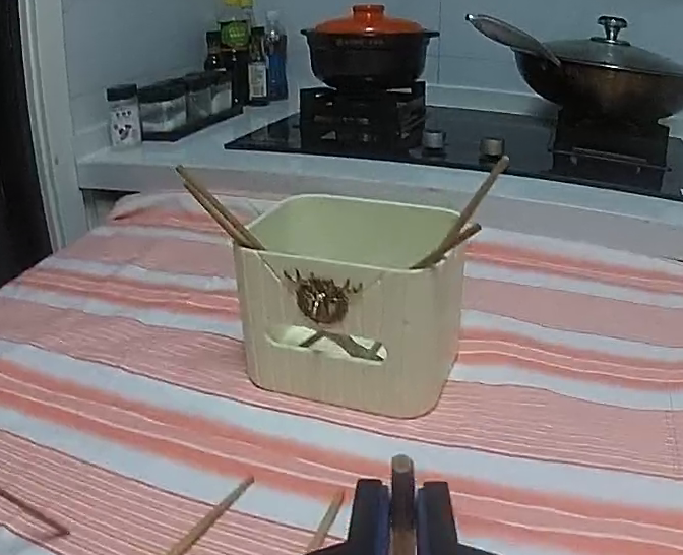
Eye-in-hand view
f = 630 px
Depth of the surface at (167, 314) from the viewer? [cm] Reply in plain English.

It's about 61.6 cm away.

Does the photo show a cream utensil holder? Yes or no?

Yes

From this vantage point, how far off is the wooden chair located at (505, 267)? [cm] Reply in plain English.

I can't answer that: there isn't a wooden chair in the photo.

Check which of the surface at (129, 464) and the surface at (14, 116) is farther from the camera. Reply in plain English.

It's the surface at (14, 116).

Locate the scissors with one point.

I don't see the scissors anywhere in the frame.

